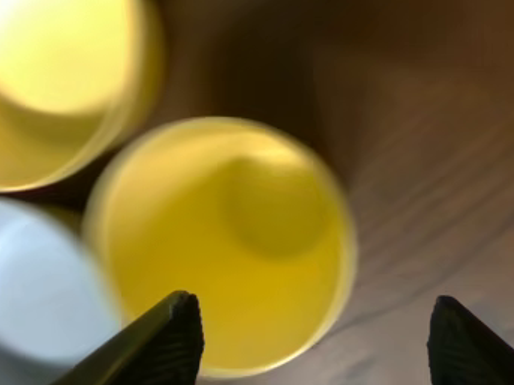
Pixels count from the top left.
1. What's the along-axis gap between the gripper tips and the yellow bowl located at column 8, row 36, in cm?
16.7
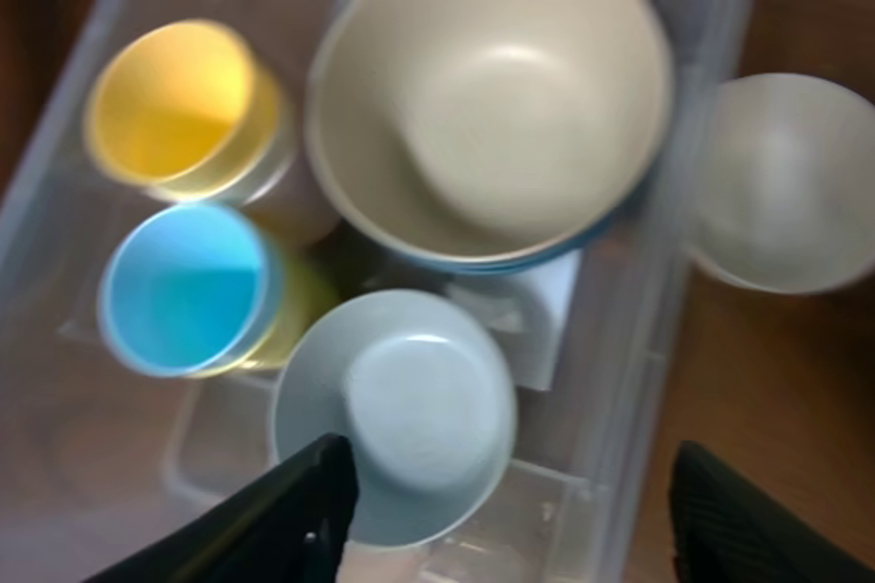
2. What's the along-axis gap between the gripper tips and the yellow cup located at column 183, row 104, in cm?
18.3
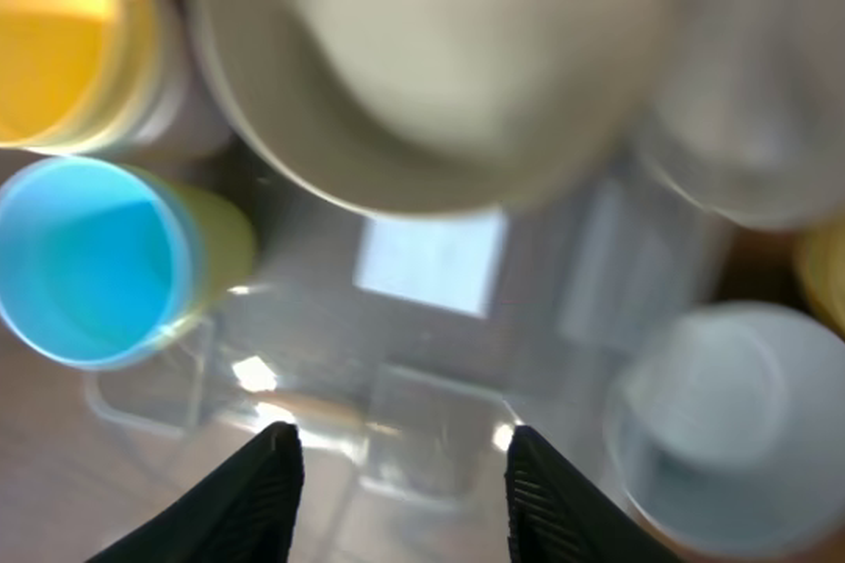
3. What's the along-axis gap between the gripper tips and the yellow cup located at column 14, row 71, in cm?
11.9
